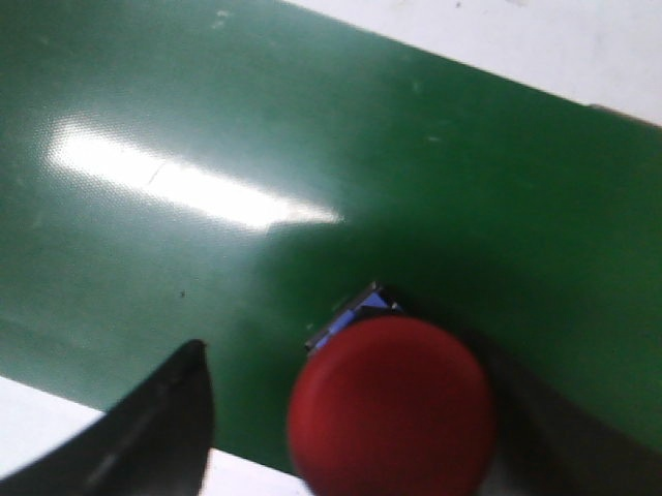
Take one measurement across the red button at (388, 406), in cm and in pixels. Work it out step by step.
Actual size ≈ 3.5 cm
Edge pixels: (290, 406), (491, 406)
Size in the image = 491 − 290 = 201 px
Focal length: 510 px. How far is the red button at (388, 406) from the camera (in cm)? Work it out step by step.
Depth = focal length × actual size / size in the image = 510 × 3.5 / 201 = 8.9 cm
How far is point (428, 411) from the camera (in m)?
0.085
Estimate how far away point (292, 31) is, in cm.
17.0
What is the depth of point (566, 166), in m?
0.169
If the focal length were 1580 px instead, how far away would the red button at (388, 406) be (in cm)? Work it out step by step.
Depth = focal length × actual size / size in the image = 1580 × 3.5 / 201 = 27.5 cm
